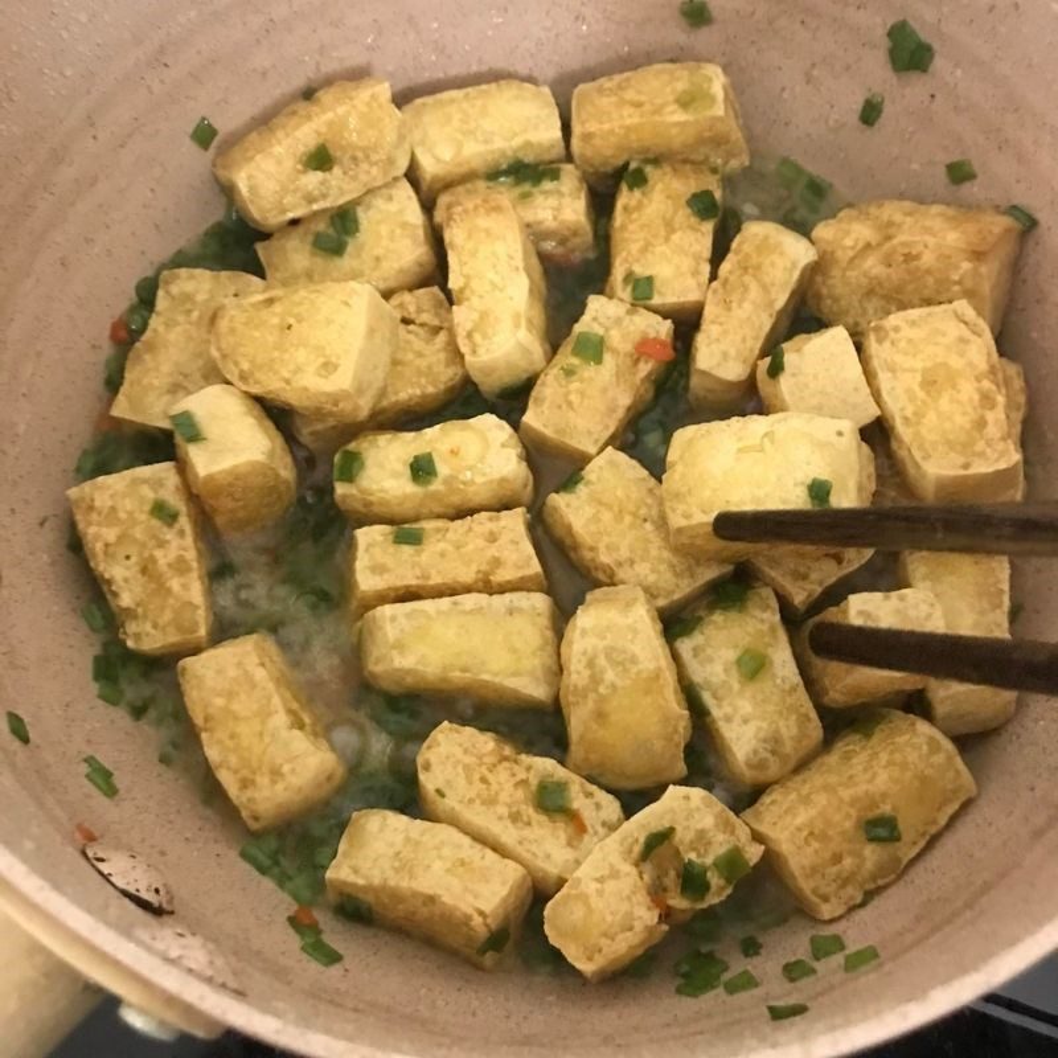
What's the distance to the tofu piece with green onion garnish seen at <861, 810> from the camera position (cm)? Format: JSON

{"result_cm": 40.7}

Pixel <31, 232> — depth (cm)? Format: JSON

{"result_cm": 42.4}

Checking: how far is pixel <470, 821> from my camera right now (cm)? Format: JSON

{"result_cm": 41.3}

